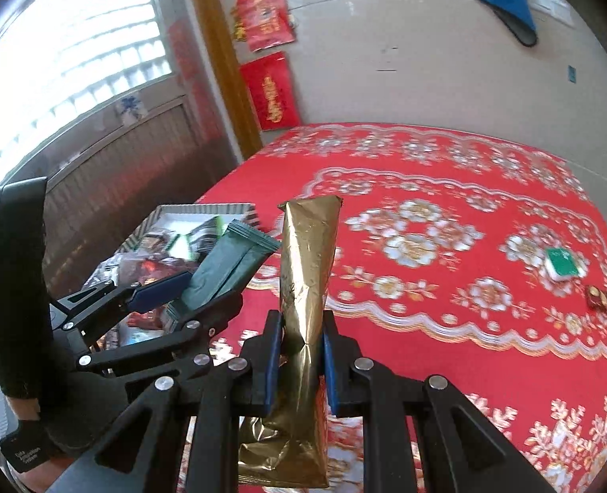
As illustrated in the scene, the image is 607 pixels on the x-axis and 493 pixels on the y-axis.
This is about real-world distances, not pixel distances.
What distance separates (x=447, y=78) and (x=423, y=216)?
456mm

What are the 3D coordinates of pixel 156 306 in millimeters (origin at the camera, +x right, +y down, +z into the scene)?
(-104, 42, 147)

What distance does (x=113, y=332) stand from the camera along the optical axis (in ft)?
0.67

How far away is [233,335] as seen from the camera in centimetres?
21.9

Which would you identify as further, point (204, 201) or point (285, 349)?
point (204, 201)

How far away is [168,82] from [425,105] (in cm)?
69.0

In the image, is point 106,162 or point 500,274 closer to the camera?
point 500,274

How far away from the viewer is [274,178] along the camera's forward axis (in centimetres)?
44.3

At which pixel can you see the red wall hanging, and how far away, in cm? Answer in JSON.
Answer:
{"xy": [273, 92], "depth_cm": 65.8}

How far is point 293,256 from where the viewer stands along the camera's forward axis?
120 millimetres

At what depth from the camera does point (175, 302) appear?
16.3cm

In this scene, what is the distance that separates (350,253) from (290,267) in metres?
0.16

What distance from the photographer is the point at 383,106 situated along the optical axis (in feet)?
1.85

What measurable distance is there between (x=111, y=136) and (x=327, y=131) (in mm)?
550

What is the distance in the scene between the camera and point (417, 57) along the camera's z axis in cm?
42.4

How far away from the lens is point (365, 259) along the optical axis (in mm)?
259

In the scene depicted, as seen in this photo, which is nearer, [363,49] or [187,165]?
[363,49]

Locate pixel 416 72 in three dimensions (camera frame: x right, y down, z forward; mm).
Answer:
(287, -443, 455)
